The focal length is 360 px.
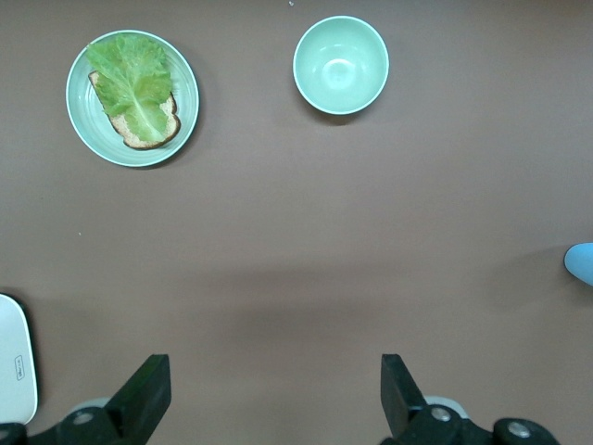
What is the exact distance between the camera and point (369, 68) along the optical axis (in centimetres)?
53.3

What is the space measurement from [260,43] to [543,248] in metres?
0.56

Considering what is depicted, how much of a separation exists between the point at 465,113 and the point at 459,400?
1.584ft

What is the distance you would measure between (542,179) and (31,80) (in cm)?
82.8

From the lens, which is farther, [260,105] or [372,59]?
[260,105]

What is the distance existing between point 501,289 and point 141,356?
62.0cm

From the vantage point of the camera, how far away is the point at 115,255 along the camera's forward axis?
590 mm

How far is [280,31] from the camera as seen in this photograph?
0.55 m

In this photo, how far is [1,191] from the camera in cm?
57.8

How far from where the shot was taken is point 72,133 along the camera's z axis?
0.57m

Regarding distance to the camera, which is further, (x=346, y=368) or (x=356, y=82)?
(x=346, y=368)

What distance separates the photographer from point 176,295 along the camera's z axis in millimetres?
597

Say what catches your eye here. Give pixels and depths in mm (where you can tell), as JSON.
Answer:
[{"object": "stacked blue cups", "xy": [583, 262]}, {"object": "green bowl", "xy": [340, 65], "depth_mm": 544}, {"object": "plate", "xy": [187, 88], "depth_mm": 551}, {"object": "white toaster", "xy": [14, 372], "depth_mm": 559}]

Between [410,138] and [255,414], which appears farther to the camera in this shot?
[255,414]

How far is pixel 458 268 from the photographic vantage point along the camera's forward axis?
0.59 m

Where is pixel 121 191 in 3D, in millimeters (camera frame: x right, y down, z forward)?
(-287, -57, 578)

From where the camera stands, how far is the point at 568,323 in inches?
23.74

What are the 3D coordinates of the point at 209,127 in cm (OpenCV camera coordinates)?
(-14.2, -15.7, 56.7)
